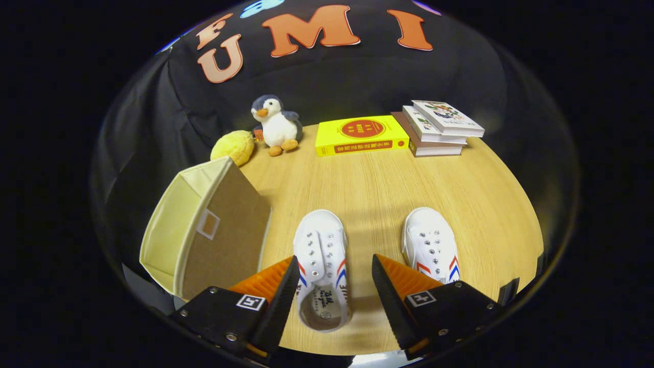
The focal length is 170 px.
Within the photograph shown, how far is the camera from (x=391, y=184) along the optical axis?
0.349 metres

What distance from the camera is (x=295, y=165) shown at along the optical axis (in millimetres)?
469

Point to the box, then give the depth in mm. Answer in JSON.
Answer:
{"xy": [204, 230], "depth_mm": 169}

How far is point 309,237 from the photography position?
236mm

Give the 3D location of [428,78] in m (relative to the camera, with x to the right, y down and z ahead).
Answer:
(0.403, -0.539, 0.453)

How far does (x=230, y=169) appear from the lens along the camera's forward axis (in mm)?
239

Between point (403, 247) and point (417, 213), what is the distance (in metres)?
0.065

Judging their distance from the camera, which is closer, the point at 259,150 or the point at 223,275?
the point at 223,275

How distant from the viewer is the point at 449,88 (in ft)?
1.506

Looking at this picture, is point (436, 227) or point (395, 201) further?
point (395, 201)

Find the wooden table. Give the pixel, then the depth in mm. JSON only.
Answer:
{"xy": [377, 189], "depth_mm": 347}

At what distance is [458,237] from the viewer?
223mm

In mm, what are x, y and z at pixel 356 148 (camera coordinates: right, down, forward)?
(66, -133, 449)

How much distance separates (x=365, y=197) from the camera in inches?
13.33

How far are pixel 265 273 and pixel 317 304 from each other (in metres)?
0.115

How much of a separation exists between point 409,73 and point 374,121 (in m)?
0.336

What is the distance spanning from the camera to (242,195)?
10.63 inches

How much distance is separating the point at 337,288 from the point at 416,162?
1.202 ft

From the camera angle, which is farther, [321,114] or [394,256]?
[321,114]
